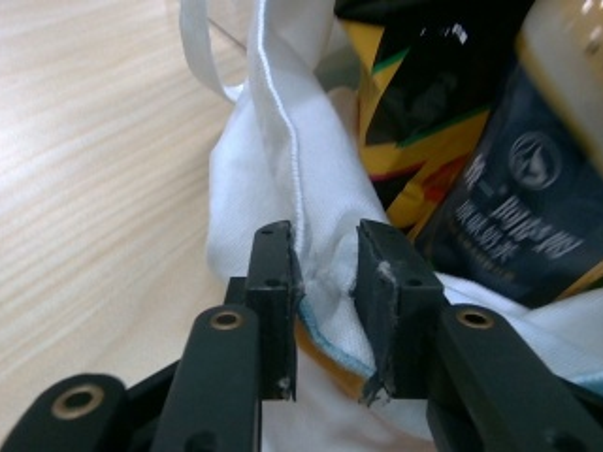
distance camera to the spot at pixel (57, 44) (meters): 0.260
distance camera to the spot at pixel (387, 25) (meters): 0.133
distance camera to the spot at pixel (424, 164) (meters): 0.154
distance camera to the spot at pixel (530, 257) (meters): 0.107
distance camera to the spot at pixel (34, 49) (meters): 0.254
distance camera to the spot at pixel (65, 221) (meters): 0.184
